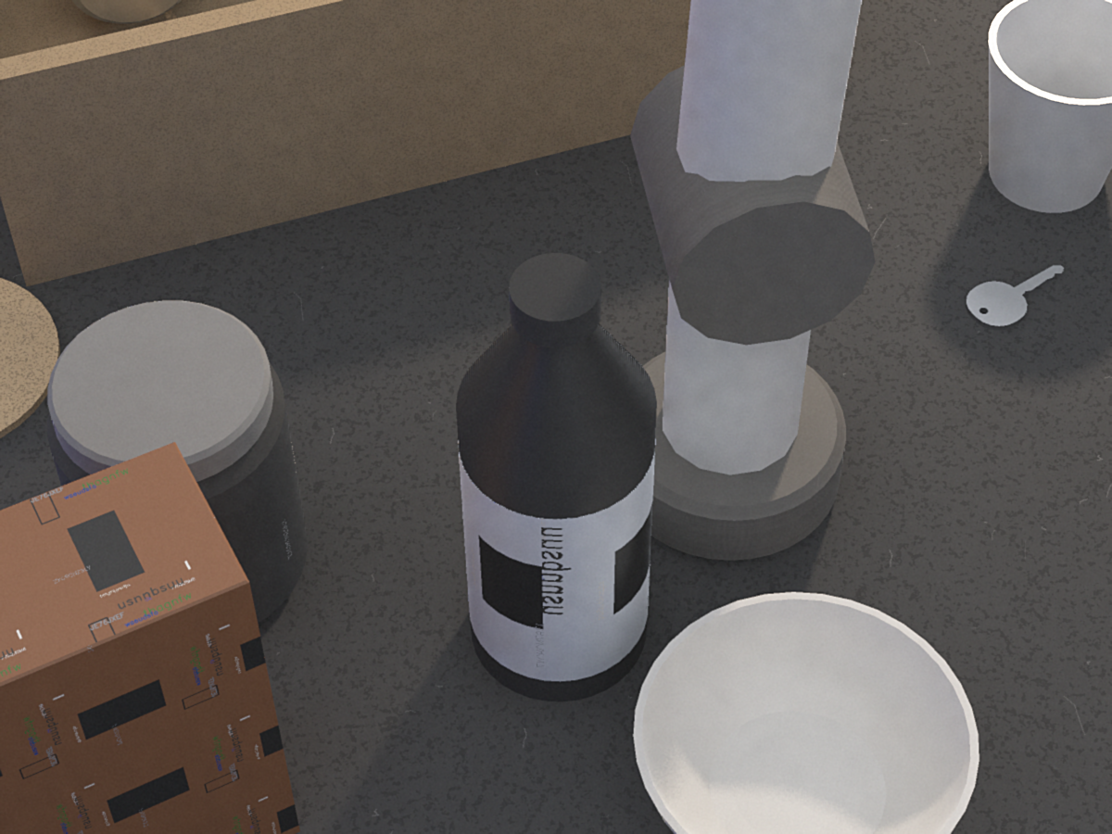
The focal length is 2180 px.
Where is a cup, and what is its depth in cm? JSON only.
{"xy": [1043, 128], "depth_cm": 95.5}
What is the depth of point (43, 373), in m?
0.94
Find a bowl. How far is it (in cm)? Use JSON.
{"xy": [804, 724], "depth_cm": 82.9}
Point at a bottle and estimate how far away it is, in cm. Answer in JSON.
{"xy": [557, 490], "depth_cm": 73.6}
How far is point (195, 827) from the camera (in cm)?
76.9
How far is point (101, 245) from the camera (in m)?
0.97
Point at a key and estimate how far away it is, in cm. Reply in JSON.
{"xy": [1004, 300], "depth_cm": 96.5}
